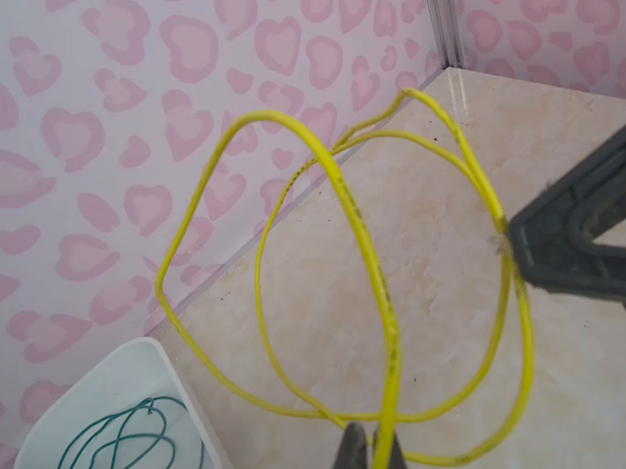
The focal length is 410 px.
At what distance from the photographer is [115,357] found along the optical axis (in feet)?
1.622

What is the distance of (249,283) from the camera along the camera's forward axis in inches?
22.55

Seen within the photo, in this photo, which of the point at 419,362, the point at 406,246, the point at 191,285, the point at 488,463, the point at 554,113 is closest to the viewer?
the point at 488,463

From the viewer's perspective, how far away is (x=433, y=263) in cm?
46.6

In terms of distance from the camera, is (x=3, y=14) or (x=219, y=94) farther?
(x=219, y=94)

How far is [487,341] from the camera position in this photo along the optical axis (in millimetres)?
383

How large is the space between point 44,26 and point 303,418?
0.444 m

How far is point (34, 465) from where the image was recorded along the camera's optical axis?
0.460m

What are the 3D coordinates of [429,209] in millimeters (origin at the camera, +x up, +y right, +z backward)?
(31, 152, -520)

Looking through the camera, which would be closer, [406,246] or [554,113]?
[406,246]

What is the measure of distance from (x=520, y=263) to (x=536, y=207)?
0.041 ft

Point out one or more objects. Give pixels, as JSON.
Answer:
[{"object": "yellow cable", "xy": [376, 276]}, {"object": "green cable", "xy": [115, 468]}]

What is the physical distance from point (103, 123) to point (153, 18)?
0.408 feet

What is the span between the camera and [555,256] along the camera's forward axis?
0.282 feet

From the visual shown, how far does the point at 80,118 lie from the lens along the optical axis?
484 millimetres

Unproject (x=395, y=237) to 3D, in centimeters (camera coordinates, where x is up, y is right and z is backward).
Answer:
(-0.3, 10.6, -51.4)

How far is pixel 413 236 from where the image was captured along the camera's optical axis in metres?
0.502

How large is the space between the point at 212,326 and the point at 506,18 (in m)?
0.623
